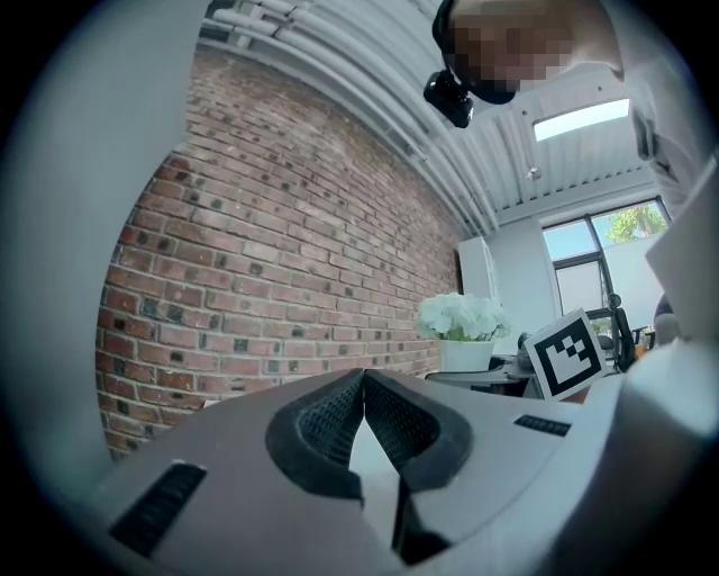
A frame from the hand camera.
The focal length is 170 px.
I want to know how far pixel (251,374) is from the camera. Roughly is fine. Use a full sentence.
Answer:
Judging by eye, pixel (251,374) is 417 mm from the camera.
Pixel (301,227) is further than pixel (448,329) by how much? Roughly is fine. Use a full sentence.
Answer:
The distance from the camera to pixel (301,227) minus the distance to pixel (448,329) comes out to 428 mm.
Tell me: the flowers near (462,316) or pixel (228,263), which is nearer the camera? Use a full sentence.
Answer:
The flowers near (462,316) and pixel (228,263) differ in depth, and the closer of them is the flowers near (462,316).
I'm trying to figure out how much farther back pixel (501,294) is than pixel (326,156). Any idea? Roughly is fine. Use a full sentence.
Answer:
The offset in depth of pixel (501,294) relative to pixel (326,156) is 1331 mm.
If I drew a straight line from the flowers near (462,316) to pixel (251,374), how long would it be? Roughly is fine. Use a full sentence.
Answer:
A straight line from the flowers near (462,316) to pixel (251,374) would be 549 mm long.
